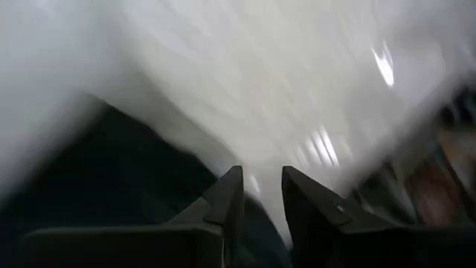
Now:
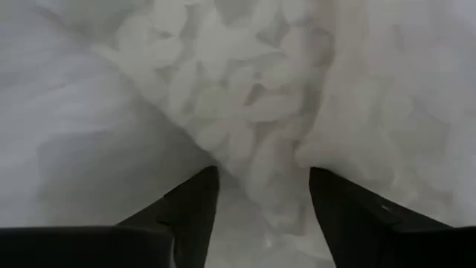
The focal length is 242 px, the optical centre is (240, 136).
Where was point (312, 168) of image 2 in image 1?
on the gripper
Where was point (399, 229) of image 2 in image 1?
on the gripper
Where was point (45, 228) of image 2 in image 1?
on the gripper
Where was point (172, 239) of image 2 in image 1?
on the gripper
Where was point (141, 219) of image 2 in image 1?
on the gripper
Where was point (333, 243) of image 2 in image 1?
on the gripper
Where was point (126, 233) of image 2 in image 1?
on the gripper
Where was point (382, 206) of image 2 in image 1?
on the gripper
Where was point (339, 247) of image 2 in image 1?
on the gripper
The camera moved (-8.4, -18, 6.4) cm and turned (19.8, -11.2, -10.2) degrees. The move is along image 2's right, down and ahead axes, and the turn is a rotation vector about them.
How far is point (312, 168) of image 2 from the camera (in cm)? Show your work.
Match in image 1: it moves with the camera, so can't triangulate
Depth by eye ≈ 10.3 cm
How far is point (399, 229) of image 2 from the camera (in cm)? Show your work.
Match in image 1: it moves with the camera, so can't triangulate
Depth by eye ≈ 5.5 cm
